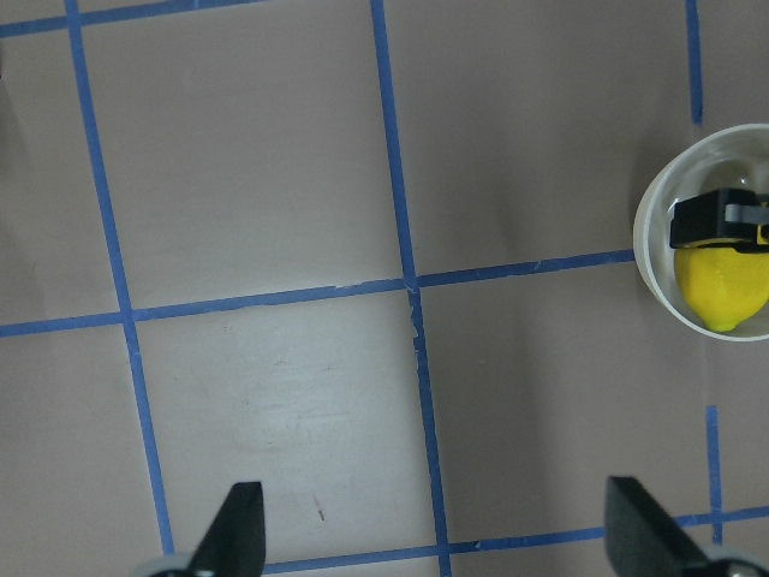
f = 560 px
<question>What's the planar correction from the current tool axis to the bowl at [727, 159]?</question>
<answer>right by 0.253 meters / up by 0.129 meters</answer>
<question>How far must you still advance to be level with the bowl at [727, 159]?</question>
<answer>0.297 meters</answer>
